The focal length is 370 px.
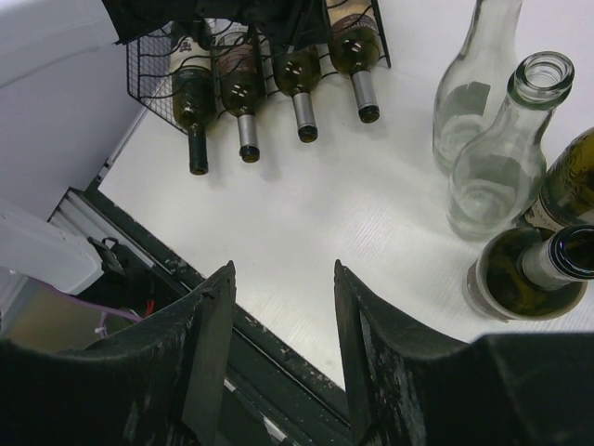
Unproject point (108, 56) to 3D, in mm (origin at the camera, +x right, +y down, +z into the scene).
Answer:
(-348, -307, 656)

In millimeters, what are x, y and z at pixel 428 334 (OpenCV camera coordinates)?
(29, 24, 80)

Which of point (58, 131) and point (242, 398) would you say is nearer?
point (242, 398)

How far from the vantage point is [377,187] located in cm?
52.8

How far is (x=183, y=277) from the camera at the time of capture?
60.2cm

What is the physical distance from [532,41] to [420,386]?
24.22 inches

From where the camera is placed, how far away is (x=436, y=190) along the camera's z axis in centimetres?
49.9

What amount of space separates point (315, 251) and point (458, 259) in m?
0.19

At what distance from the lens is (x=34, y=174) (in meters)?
0.67

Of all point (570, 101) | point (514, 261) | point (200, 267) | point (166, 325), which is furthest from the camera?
point (200, 267)

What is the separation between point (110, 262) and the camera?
0.51m

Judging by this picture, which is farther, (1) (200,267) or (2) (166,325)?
(1) (200,267)

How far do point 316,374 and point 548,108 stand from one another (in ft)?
1.37

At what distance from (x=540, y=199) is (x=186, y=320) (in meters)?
0.36

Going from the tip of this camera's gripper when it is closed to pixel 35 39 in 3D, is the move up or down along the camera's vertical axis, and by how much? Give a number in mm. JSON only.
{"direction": "up", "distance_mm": 155}

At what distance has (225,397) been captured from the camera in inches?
20.82

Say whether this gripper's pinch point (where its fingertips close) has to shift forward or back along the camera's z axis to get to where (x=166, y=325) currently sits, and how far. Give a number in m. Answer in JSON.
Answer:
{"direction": "back", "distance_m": 0.062}

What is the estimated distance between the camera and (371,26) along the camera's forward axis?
0.51 metres

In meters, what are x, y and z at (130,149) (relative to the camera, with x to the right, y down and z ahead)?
(-0.331, -0.148, 0.709)

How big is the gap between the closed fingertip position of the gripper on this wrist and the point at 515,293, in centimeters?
21.1

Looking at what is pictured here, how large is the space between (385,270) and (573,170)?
0.852 ft

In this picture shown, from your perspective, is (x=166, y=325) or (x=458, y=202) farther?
(x=458, y=202)

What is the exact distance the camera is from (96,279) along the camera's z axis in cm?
47.8

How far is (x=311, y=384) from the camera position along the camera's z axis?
19.58 inches

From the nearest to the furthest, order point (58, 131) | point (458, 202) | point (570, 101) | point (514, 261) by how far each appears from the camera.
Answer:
point (514, 261) < point (458, 202) < point (570, 101) < point (58, 131)

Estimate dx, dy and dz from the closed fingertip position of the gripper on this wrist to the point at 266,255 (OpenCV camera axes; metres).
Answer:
(-0.044, 0.026, 0.412)

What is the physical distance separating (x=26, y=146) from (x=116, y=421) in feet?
2.45
